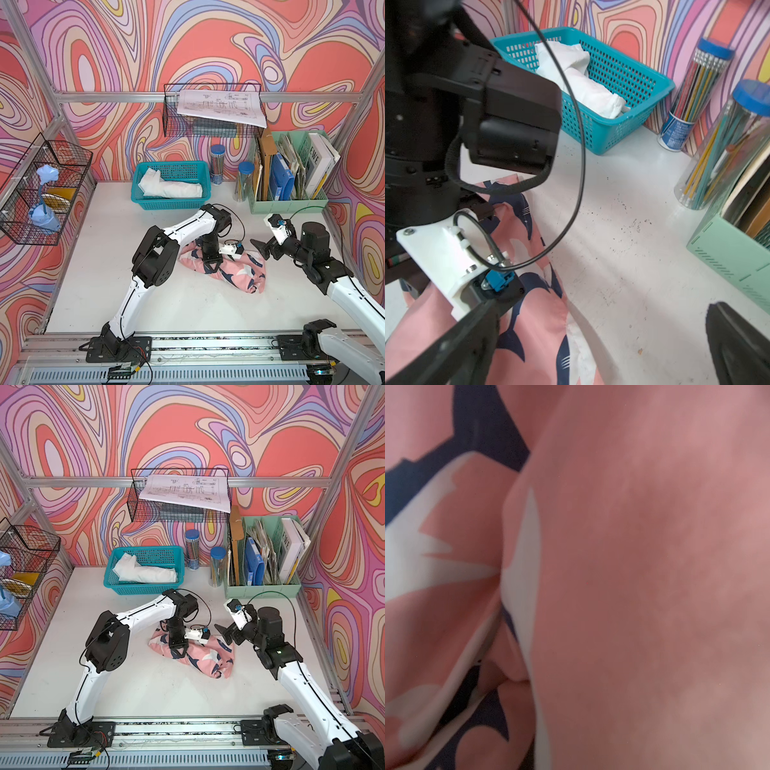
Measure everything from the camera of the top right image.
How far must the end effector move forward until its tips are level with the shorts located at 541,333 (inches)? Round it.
Approx. 3 in.
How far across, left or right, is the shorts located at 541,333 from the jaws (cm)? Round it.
Probably 8 cm left.
